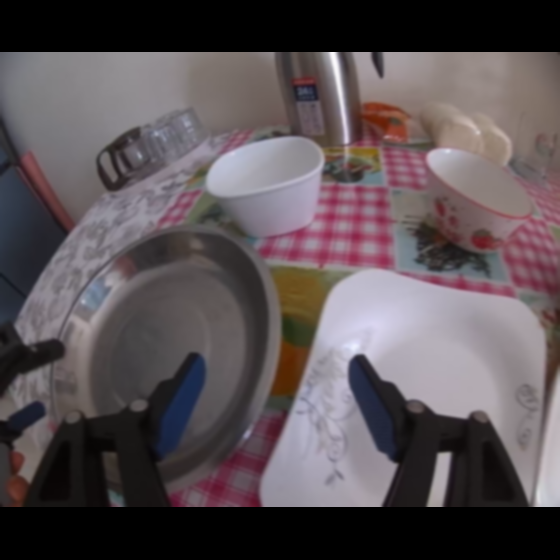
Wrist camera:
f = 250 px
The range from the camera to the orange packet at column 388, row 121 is 29.6 centimetres.
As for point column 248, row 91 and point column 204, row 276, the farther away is point column 248, row 91.
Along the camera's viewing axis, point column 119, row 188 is 42.5 centimetres out.
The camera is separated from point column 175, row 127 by 39.7 centimetres.
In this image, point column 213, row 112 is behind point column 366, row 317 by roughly 34.4 centimetres.
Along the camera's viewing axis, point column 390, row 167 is 27.9 centimetres out.
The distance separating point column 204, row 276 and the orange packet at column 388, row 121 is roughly 35.0 centimetres.
